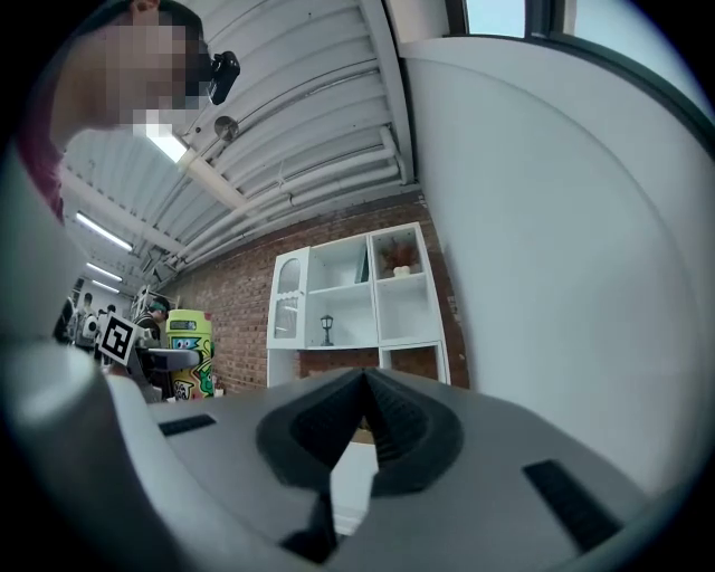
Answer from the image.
How far off is the spot at pixel (333, 208) from whoever took this picture? In cm, please. Roughly is fine. Say it as you would aloud. -> One hundred sixty-six centimetres.
Compare the spot at pixel (305, 332) with the spot at pixel (464, 235): which one is closer to the camera? -> The spot at pixel (464, 235).
Roughly how far is the spot at pixel (310, 343) from the spot at pixel (349, 282) in the actual scene? In cm, please. Roughly is fine. Say it as you would aloud. -> Fifty centimetres.
Not the pixel distance, the real one: how far is the spot at pixel (333, 208) from the spot at pixel (305, 332)? In cm, please. Roughly is fine. Say it as you would aloud. -> One hundred thirty-one centimetres.
